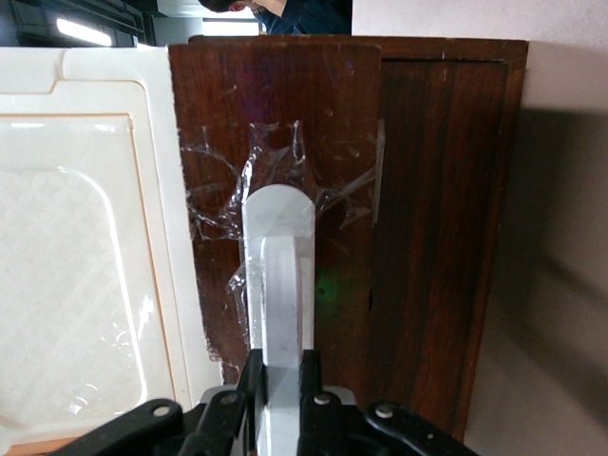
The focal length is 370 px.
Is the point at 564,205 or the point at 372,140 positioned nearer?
the point at 372,140

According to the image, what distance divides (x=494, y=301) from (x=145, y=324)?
0.867 ft

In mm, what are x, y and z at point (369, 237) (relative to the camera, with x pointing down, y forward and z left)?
(2, 162, -27)

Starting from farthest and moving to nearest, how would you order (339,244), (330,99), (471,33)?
1. (471,33)
2. (339,244)
3. (330,99)

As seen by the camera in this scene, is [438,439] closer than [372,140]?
Yes

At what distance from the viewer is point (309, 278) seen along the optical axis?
0.150 metres

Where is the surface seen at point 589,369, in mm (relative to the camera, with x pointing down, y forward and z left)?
(74, 200, -154)

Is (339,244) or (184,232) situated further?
(184,232)

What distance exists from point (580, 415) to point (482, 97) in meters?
0.196

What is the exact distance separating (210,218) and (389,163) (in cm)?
13.2

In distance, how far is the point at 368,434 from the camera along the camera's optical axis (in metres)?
0.105

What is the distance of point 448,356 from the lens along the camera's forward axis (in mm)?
301

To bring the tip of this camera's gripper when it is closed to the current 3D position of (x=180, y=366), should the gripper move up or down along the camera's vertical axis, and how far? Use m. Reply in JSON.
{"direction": "down", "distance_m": 0.051}

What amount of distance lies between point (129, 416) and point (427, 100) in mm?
223

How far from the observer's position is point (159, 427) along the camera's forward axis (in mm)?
100

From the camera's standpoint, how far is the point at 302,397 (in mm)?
121

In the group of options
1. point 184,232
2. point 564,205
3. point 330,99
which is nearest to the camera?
point 330,99

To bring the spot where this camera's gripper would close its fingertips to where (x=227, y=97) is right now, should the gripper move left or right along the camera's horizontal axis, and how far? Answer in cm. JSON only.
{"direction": "left", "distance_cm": 1.8}

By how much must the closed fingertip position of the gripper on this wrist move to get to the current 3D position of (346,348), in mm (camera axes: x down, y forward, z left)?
(4, 18, -31)

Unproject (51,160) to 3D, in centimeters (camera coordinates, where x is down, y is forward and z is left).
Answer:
(-4.6, 22.9, 16.0)

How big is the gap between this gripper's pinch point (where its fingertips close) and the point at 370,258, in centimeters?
5.8

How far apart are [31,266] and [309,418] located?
0.790 feet

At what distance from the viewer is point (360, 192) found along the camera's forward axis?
154 mm

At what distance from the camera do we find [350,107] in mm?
142

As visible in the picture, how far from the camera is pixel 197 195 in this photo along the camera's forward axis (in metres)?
0.152

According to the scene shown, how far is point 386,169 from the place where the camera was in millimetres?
240

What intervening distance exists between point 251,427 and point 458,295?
0.209 metres
